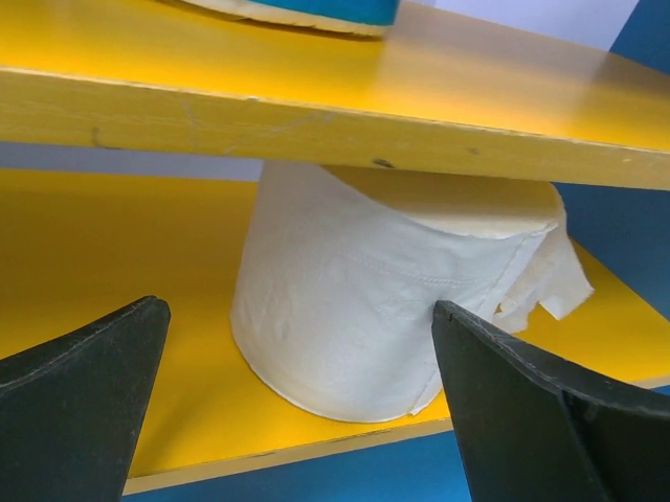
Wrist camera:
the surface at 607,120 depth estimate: 14.2 cm.
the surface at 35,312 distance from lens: 18.5 cm.
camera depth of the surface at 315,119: 8.5 cm.
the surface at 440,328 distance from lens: 14.0 cm.
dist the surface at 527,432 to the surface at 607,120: 10.5 cm.
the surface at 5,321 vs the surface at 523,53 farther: The surface at 523,53.
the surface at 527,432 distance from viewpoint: 8.4 cm.
